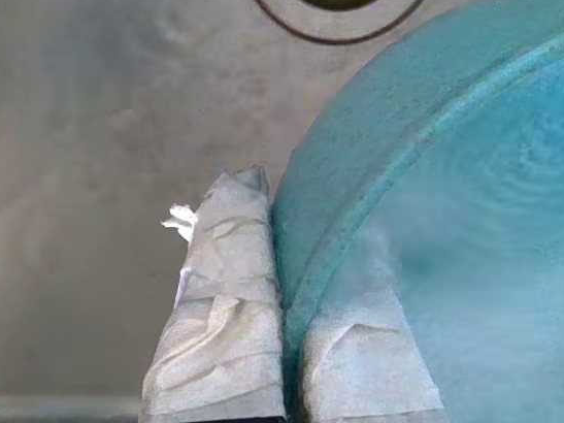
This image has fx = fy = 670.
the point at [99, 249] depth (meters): 0.32
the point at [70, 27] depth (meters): 0.28
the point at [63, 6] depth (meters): 0.28
